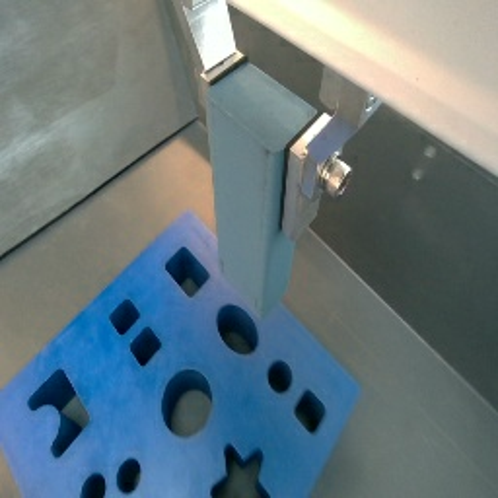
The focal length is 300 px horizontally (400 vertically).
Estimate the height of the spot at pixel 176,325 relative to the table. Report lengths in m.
It's 0.049 m up.
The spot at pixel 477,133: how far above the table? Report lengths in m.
It's 0.275 m up.
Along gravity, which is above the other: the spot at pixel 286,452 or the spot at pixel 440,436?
It's the spot at pixel 286,452.
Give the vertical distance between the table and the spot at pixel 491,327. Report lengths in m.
It's 0.055 m up.
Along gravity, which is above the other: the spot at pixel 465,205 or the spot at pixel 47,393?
It's the spot at pixel 465,205.
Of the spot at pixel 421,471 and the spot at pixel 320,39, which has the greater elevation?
The spot at pixel 320,39 is higher.
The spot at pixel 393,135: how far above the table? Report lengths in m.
Its height is 0.124 m.
